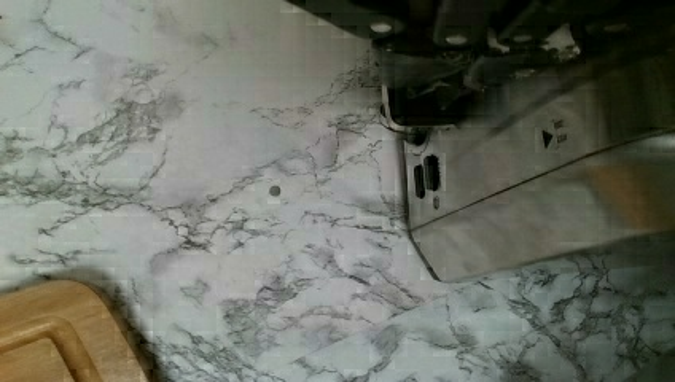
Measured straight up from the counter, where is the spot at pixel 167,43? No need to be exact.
Its height is 0 millimeters.
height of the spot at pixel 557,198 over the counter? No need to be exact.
Its height is 135 millimeters.
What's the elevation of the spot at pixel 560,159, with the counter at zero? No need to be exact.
Its height is 144 millimeters.
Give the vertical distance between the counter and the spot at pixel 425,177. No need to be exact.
It's 56 millimeters up.
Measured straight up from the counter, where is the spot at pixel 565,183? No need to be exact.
It's 141 millimeters up.
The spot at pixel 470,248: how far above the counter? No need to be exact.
Its height is 76 millimeters.
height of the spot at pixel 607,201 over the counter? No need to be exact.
It's 148 millimeters up.
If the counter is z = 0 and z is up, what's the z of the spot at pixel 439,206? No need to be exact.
It's 65 millimeters up.
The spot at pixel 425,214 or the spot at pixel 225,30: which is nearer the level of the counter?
It's the spot at pixel 225,30.
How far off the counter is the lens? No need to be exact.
The camera is at 261 millimeters.
